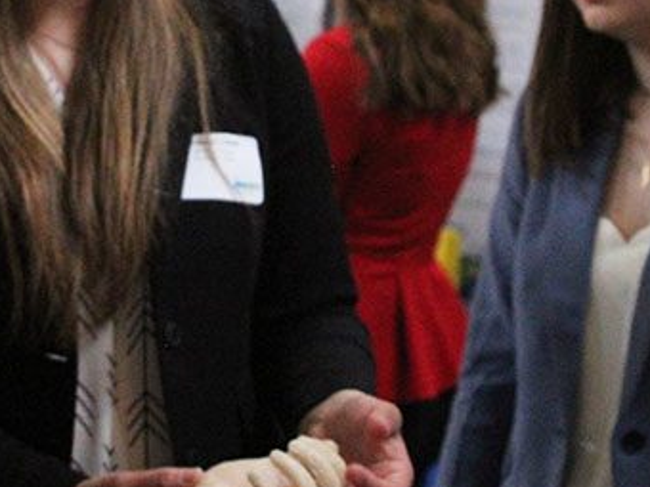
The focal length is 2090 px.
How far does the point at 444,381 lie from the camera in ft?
13.5

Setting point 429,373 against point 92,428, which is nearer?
point 92,428

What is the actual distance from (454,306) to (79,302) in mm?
2058

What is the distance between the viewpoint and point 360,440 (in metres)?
2.14

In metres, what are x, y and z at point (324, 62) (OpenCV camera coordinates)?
(0.00, -0.34, 3.93)

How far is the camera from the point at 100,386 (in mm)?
2241

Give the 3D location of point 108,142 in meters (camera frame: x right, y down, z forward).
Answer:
(-0.23, -0.11, 2.23)

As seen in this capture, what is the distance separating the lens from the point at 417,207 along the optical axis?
4099mm

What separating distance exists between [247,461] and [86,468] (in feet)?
1.06

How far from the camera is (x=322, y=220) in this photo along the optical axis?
2354 millimetres

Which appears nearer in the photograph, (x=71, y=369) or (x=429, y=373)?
(x=71, y=369)

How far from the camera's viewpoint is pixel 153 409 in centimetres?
226

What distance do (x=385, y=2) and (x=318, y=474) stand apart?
2058 millimetres

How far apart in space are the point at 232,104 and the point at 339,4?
1750mm

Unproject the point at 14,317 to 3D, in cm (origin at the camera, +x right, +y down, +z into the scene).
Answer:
(-33, 8, 218)

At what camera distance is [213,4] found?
237 cm

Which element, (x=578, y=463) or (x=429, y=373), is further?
(x=429, y=373)

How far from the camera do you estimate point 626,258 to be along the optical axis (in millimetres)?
2412

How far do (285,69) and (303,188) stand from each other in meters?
0.14

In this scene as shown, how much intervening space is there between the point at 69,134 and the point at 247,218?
214 millimetres

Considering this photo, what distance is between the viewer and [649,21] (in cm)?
244

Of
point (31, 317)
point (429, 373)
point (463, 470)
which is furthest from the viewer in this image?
point (429, 373)

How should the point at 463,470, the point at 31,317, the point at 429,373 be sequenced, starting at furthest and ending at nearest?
the point at 429,373, the point at 463,470, the point at 31,317
